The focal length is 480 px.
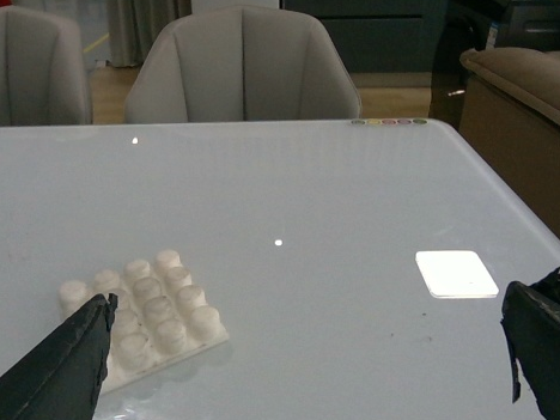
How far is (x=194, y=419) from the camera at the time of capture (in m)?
0.373

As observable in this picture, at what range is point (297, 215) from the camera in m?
0.619

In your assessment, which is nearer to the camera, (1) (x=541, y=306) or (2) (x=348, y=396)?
(1) (x=541, y=306)

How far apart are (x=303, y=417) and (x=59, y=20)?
0.879 m

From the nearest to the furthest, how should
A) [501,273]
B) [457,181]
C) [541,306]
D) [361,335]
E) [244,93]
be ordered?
1. [541,306]
2. [361,335]
3. [501,273]
4. [457,181]
5. [244,93]

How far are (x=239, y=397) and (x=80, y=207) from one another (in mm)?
364

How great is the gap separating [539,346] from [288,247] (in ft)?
1.550

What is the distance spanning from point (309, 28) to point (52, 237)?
2.058 feet

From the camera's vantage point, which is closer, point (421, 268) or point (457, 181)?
point (421, 268)

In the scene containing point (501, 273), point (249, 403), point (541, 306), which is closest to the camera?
point (541, 306)

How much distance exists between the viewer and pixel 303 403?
391 mm

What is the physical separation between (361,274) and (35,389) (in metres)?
0.473

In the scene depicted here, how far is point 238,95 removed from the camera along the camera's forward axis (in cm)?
96.6

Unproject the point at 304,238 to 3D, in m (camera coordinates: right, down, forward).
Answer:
(0.029, 0.034, 0.577)

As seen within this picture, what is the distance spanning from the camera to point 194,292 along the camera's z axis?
445 millimetres

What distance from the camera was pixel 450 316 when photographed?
475mm

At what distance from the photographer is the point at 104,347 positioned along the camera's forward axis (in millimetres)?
96

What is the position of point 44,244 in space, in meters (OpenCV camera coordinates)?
(-0.282, 0.042, 0.553)

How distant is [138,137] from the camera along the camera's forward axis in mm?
807

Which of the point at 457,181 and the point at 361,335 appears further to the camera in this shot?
the point at 457,181

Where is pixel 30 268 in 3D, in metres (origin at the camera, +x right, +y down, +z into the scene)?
(-0.278, 0.066, 0.515)

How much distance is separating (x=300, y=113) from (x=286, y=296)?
56.6cm

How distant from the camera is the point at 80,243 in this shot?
0.558 m
